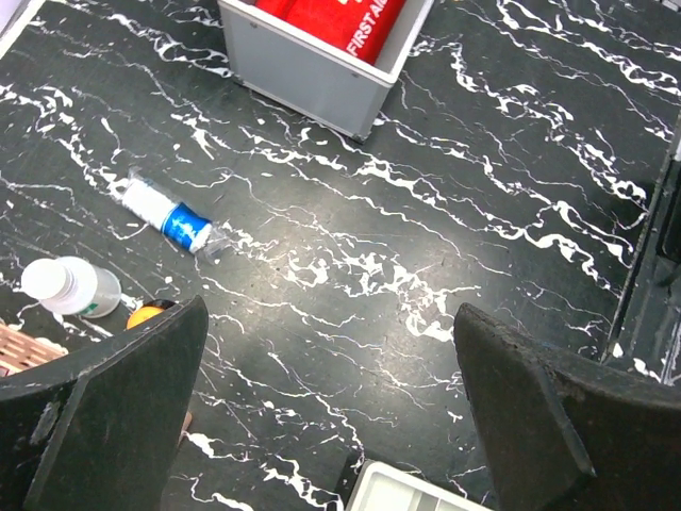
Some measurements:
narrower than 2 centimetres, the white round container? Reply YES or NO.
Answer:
NO.
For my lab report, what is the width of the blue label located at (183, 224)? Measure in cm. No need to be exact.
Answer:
3 centimetres.
